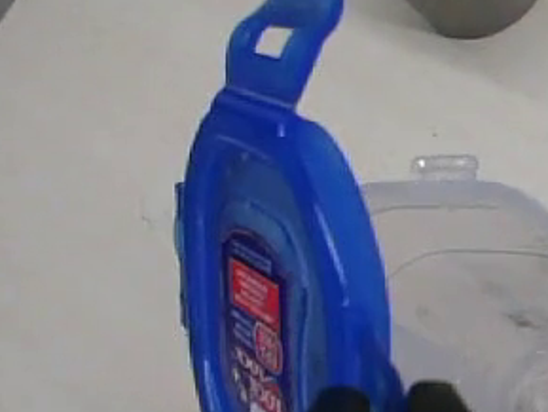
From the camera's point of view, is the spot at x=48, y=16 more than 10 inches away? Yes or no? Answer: Yes.
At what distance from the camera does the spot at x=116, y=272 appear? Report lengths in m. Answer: Its depth is about 0.470 meters.
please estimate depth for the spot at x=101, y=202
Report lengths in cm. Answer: Somewhere near 49.3 centimeters.
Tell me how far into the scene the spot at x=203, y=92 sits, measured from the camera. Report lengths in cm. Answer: Close to 48.1 centimeters.
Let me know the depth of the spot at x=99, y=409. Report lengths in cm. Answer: It's about 44.5 centimeters away.
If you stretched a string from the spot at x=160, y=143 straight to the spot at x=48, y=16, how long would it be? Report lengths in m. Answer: 0.137 meters
